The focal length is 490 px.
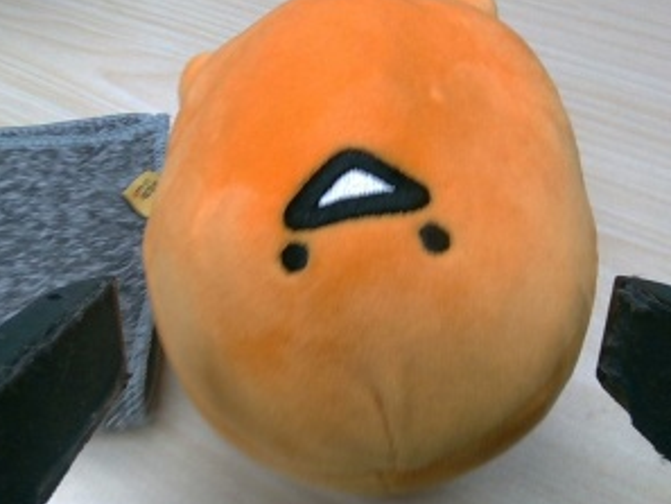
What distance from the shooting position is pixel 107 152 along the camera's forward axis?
0.215m

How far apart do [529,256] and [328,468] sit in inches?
2.17

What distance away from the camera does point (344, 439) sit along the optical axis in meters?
0.089

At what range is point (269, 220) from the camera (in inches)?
3.42

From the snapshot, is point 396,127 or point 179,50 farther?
point 179,50

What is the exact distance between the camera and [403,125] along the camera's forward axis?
9.0cm

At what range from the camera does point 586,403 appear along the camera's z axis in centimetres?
17.1

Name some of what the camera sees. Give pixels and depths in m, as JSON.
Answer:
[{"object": "toy", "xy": [371, 233], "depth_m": 0.086}]

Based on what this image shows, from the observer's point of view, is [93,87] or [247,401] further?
[93,87]

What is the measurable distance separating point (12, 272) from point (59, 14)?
7.84 inches

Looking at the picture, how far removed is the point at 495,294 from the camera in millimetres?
87

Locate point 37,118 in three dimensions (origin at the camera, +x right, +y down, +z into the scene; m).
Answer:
(-0.152, -0.068, 0.245)

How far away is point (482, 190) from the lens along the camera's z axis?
0.297ft

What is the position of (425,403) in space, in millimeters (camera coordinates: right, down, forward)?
(16, 27, 87)

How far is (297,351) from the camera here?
0.086 m

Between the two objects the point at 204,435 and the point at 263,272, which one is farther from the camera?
the point at 204,435

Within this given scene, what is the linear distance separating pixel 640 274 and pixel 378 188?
16.3 centimetres

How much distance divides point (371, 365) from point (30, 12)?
333 millimetres
